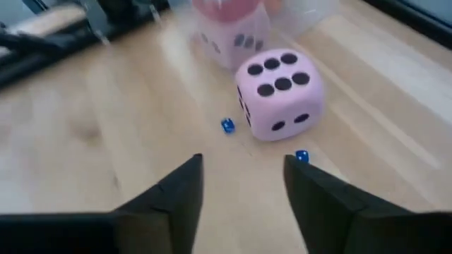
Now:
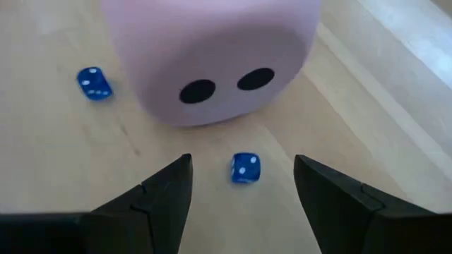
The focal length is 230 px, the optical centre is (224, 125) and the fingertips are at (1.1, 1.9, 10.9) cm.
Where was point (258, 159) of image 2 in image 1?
[306, 152]
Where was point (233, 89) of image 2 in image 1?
[292, 123]
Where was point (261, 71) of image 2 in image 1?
[303, 115]
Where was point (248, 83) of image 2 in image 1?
[298, 120]
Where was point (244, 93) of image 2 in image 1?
[297, 123]
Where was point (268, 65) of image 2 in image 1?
[306, 112]
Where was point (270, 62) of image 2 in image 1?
[306, 111]
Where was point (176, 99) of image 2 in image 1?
[270, 129]
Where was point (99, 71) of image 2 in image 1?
[230, 119]
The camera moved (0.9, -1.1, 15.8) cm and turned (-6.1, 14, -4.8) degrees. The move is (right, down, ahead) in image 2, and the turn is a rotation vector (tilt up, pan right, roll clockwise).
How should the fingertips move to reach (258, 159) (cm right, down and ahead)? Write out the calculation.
In image 1: (306, 152)
Lens distortion: small
Without the rotation = (306, 152) rotated by (6.1, -14, 4.8) degrees = (245, 131)
Disparity in y = 131 - 159 = -28 px
Pixels from centre = 131 - 125 = 6 px
Depth = (focal length × move down - pixels from centre × move ahead) / disparity = (230 × (-1.1) - 6 × 15.8) / (-28) = (-253 - 94.8) / (-28) = -347.8 / (-28) = 12.4 cm
Right of the camera = (x - centre x) × depth / focal length = (258 - 224) × 12.4 / 230 = 1.8 cm
Down from the camera = (y - centre y) × depth / focal length = (159 - 125) × 12.4 / 230 = 1.8 cm
Offset = (right, down, depth) - fingertips = (1.8, 1.8, 12.4) - (1.1, 1.9, 10.9) = (0.7, -0.1, 1.5) cm
Between the fingers? maybe
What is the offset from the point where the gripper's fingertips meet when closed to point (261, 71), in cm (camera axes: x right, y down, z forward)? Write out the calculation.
In image 1: (303, 115)
Lens distortion: small
Without the rotation = (303, 115) rotated by (6.1, -14, 4.8) degrees = (246, 95)
Disparity in y = 95 - 71 = 24 px
Pixels from centre = 95 - 125 = -30 px
Depth = (focal length × move down - pixels from centre × move ahead) / disparity = (230 × (-1.1) - (-30) × 15.8) / 24 = (-253 - (-474)) / 24 = 221 / 24 = 9.2 cm
Right of the camera = (x - centre x) × depth / focal length = (261 - 224) × 9.2 / 230 = 1.5 cm
Down from the camera = (y - centre y) × depth / focal length = (71 - 125) × 9.2 / 230 = -2.2 cm
Offset = (right, down, depth) - fingertips = (1.5, -2.2, 9.2) - (1.1, 1.9, 10.9) = (0.4, -4.1, -1.7) cm
Between the fingers? no
